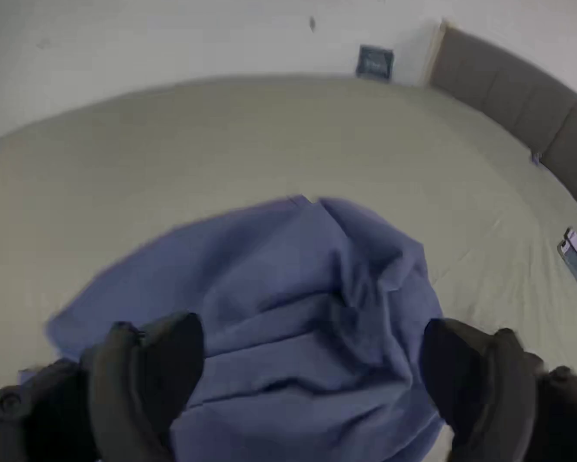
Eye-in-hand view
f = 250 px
**Work out how far the spot at pixel (125,229) is from the camera's viewpoint.
A: 148.6cm
B: 85.6cm
C: 49.3cm
D: 28.4cm**
D

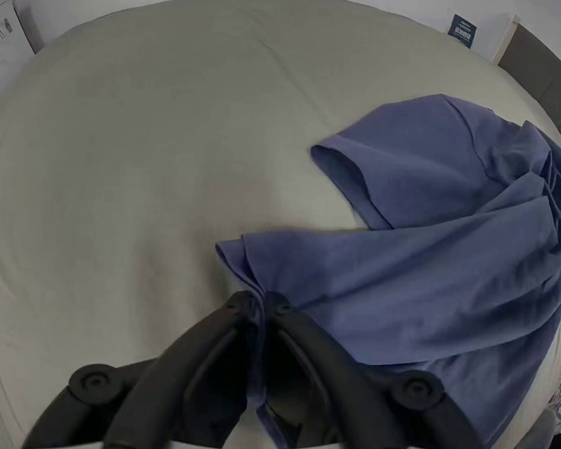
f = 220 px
**Work out how far the spot at pixel (191,122) is from the camera's viewpoint.
A: 172.9cm
B: 35.8cm
C: 16.3cm
D: 78.7cm**
C

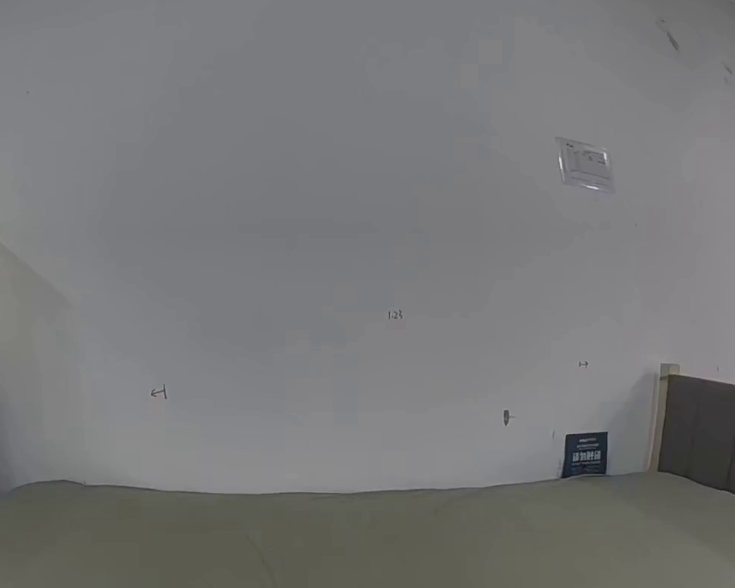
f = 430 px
**Work out how far the spot at pixel (440,327) is from the camera's viewpoint.
A: 175.8cm
B: 400.4cm
C: 116.5cm
D: 265.3cm**
C

